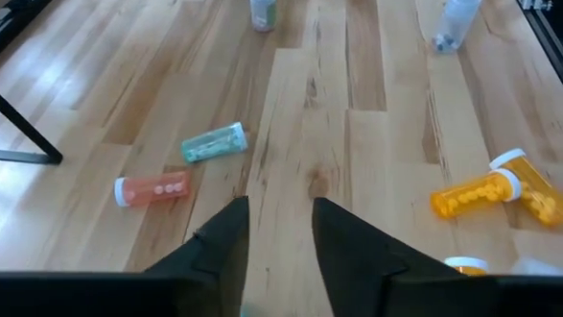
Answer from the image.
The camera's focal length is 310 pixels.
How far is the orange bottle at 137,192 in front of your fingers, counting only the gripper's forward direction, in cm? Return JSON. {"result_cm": 15.5}
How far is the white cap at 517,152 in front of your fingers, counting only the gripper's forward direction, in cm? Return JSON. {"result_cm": 14.6}
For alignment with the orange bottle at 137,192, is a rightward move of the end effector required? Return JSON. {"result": false}
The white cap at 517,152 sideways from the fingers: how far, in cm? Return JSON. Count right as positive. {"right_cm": 20.5}
